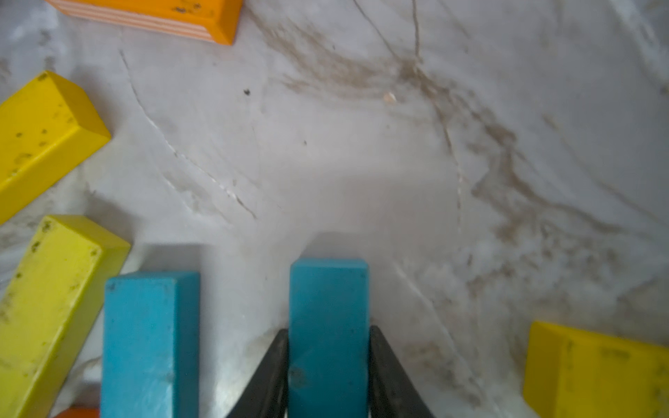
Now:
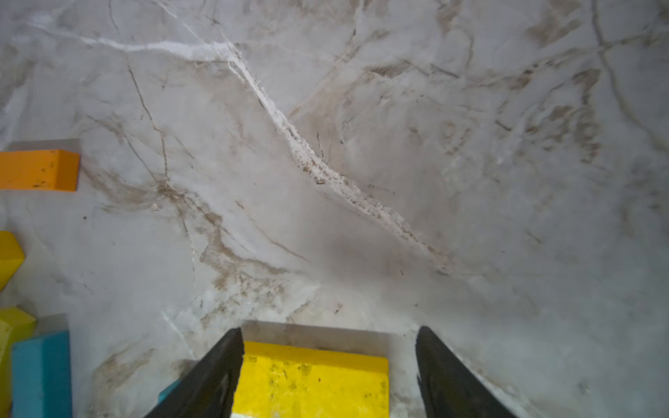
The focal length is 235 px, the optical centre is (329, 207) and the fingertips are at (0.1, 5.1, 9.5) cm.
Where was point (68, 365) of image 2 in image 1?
[198, 328]
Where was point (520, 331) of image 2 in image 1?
out of view
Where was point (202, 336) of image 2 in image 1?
[468, 309]
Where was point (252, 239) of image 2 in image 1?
[567, 176]
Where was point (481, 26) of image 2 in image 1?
out of view
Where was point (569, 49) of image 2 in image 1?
out of view
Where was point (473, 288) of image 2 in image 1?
out of view
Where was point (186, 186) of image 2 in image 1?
[454, 77]
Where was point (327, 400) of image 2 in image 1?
out of view
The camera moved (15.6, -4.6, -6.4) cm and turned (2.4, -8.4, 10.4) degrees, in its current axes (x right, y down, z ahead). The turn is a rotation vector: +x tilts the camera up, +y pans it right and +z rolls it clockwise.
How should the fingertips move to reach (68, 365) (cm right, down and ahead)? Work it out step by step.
Same point in image 1: (198, 328)
Lens distortion: small
With the camera's turn undone = (198, 328) rotated by (-2.4, 8.4, -10.4) degrees = (261, 351)
Parallax in x = 261 − 68 = 193 px
Pixels from centre = 261 − 329 = -68 px
Depth = (focal length × move right − pixels from centre × move ahead) ÷ parallax = (235 × 15.6 − (-68) × (-6.4)) ÷ 193 = (3666 − 435.2) ÷ 193 = 3230.8 ÷ 193 = 16.7 cm
Right of the camera ≈ -18.7 cm
Down from the camera ≈ 10.5 cm
From the fingertips = (right, down, depth) − fingertips = (-18.7, 10.5, 16.7) − (0.1, 5.1, 9.5) = (-18.8, 5.4, 7.2) cm
Between the fingers? no
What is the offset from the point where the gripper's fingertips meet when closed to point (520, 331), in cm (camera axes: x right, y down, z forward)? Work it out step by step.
Same point in image 1: out of view, so can't triangulate
Depth ≈ 11.2 cm
Right of the camera ≈ 9.1 cm
Down from the camera ≈ 5.6 cm
From the fingertips = (right, down, depth) − fingertips = (9.1, 5.6, 11.2) − (0.1, 5.1, 9.5) = (9.0, 0.5, 1.7) cm
Between the fingers? no
